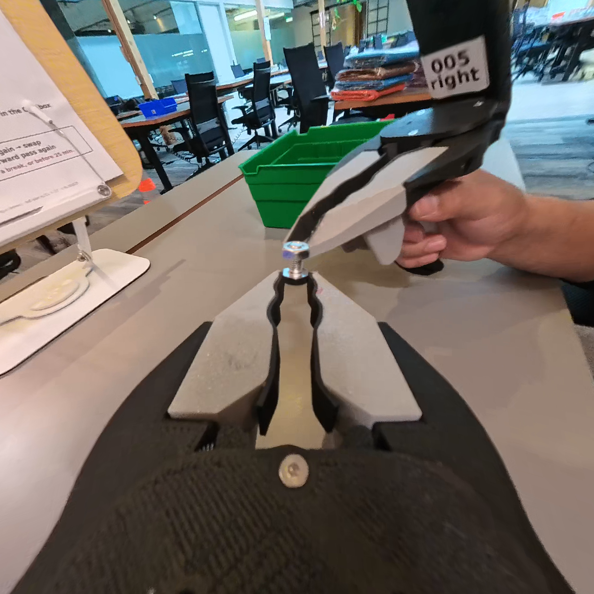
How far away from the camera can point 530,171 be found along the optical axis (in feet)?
6.788

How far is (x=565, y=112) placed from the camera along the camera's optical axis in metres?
3.011

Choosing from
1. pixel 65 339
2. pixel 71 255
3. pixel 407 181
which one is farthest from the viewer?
pixel 71 255

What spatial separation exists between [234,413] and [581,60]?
7.293m

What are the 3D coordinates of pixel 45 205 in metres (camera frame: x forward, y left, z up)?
(0.258, 0.260, 0.094)

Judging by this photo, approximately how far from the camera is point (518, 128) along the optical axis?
2.868 meters

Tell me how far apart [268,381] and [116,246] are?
0.526 meters

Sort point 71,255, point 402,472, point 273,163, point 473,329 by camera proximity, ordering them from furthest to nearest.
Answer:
point 71,255 → point 273,163 → point 473,329 → point 402,472

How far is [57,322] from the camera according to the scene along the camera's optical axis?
0.319 metres

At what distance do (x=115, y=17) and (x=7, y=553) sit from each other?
6.800m

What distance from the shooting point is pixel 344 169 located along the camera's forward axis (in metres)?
0.179

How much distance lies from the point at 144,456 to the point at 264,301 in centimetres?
6.4

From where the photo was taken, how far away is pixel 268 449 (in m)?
0.053

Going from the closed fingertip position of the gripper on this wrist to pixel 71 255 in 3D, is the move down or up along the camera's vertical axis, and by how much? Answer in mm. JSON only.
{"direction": "up", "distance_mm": 64}

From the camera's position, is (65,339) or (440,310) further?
(65,339)

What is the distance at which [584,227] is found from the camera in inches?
8.48

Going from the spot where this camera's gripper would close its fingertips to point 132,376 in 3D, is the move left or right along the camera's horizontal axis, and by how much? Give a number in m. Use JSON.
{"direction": "left", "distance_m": 0.162}

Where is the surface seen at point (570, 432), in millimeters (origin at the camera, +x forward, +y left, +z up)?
(163, -179, -89)

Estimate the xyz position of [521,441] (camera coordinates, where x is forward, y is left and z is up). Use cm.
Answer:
(16.4, -14.8, -9.5)

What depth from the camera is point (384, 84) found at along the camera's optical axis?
1316mm

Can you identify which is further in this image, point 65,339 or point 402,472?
point 65,339

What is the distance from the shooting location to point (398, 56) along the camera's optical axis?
1.270m

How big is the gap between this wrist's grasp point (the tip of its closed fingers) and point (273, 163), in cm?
35.9

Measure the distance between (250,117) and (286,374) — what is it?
160.83 inches

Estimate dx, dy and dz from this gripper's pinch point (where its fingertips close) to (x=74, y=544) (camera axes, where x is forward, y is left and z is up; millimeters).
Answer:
(-109, 38, -58)

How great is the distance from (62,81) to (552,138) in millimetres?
3835

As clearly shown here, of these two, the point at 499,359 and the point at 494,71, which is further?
the point at 499,359
